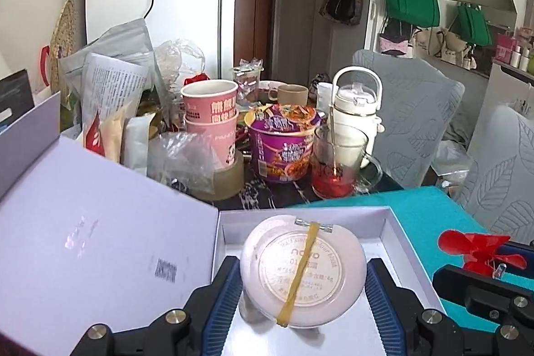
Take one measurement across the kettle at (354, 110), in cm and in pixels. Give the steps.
Actual size ~ 8.2 cm
Opposite edges: (332, 111), (378, 109)
Size in pixels = sqrt((378 - 332)**2 + (111 - 109)**2) = 46 px
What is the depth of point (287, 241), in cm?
11.2
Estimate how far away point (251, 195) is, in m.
0.44
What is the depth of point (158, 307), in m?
0.18
